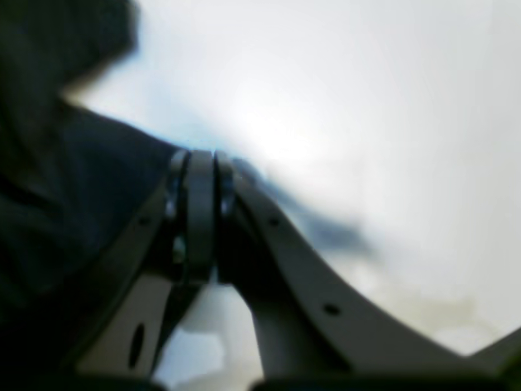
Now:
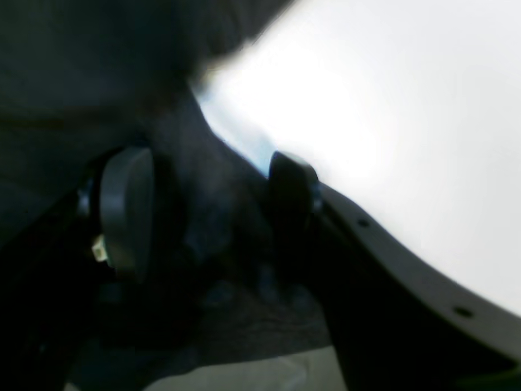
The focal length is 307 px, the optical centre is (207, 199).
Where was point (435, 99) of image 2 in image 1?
[333, 177]
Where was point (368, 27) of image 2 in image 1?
[248, 141]
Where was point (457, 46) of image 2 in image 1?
[332, 129]
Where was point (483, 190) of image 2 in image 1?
[413, 236]
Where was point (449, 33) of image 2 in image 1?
[320, 121]
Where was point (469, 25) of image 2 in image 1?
[335, 108]
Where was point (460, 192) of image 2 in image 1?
[392, 245]
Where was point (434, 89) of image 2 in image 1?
[328, 169]
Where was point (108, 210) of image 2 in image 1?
moved
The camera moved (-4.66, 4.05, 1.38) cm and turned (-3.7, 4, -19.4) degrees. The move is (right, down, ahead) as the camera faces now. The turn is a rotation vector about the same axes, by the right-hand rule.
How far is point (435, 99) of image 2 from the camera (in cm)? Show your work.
In image 1: (333, 177)
Lens distortion: small
With the camera's turn undone = (333, 177) rotated by (3.7, -4, 19.4) degrees = (313, 197)
Parallax in x = 313 - 435 = -122 px
Pixels from centre = 313 - 207 = 106 px
Depth = (focal length * move right - pixels from centre * move ahead) / parallax = (307 * (-4.66) - 106 * 1.38) / (-122) = (-1430.62 - 146.28) / (-122) = -1576.9 / (-122) = 12.9 cm
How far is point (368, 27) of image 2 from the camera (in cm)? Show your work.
In image 1: (248, 141)
Lens distortion: small
With the camera's turn undone = (248, 141) rotated by (3.7, -4, 19.4) degrees = (247, 135)
Parallax in x = 247 - 368 = -121 px
Pixels from centre = 247 - 207 = 40 px
Depth = (focal length * move right - pixels from centre * move ahead) / parallax = (307 * (-4.66) - 40 * 1.38) / (-121) = (-1430.62 - 55.2) / (-121) = -1485.82 / (-121) = 12.3 cm
